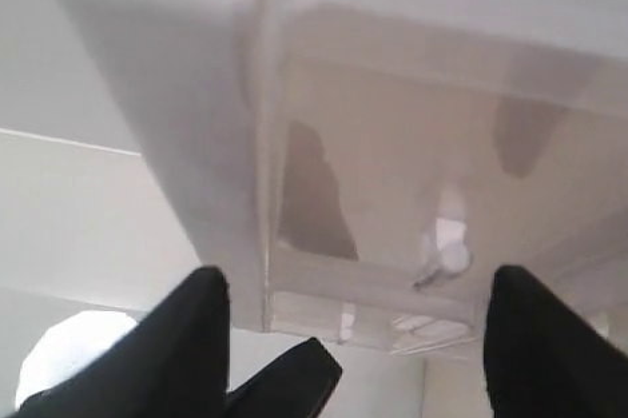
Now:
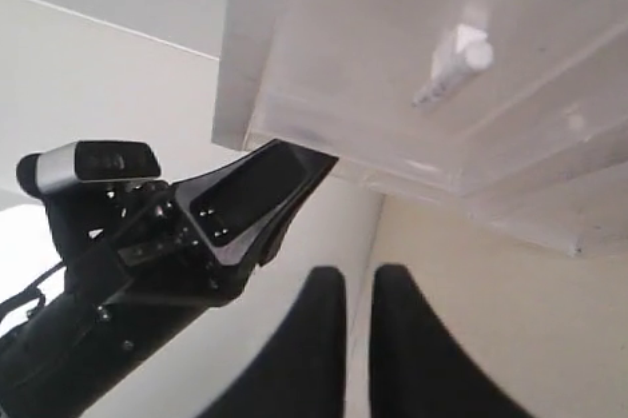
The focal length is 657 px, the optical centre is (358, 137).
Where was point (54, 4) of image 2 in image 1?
[87, 143]
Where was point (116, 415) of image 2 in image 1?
out of view
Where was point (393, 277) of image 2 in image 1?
on the gripper
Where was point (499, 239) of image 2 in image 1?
hidden
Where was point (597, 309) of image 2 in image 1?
out of view
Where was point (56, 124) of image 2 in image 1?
[98, 262]
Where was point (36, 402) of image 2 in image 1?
out of view
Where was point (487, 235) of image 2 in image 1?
hidden
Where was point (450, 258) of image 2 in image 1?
hidden
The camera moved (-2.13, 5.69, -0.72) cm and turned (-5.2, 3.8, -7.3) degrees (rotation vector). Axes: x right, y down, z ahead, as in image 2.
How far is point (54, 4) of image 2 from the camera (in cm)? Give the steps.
Match in image 1: (87, 143)
Lens distortion: small
Without the rotation = (87, 143) rotated by (5.2, -3.8, 7.3) degrees = (38, 44)
Disparity in y = 44 − 4 = 40 px
Pixels from centre = 44 − 137 = -93 px
Depth = (focal length × move down − pixels from centre × move ahead) / disparity = (657 × 5.69 − (-93) × (-0.72)) / 40 = (3738.33 − 66.96) / 40 = 3671.37 / 40 = 91.8 cm
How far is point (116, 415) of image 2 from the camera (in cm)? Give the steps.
Match in image 1: out of view, so can't triangulate
Depth ≈ 84.1 cm
